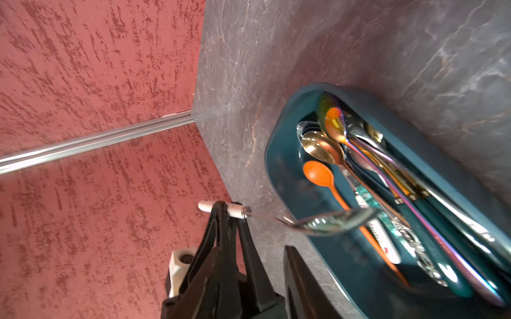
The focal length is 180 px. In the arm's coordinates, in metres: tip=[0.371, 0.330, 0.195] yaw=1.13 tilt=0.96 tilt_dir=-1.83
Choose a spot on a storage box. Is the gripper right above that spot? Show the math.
Storage box: pixel (272, 171)
Spot straight below the gripper: (386, 157)
Gap right in the image ≈ -0.112 m
Gap up in the image ≈ -0.075 m
Image right, in the arm's axes = (cos(yaw), sin(yaw)) = (cos(1.13), sin(1.13)) = (0.427, 0.904)
Image up, in the arm's axes = (-sin(yaw), cos(yaw)) = (-0.904, 0.427)
Move = gap right × image right + gap up × image up = -0.112 × (0.427, 0.904) + (-0.075) × (-0.904, 0.427) = (0.020, -0.133) m
Target = tip + move = (0.371, 0.330) + (0.020, -0.133) = (0.391, 0.197) m
Length of the move = √(0.020² + (-0.133)²) = 0.134 m
Lined up (within 0.02 m)? 0.134 ≥ 0.02, so no
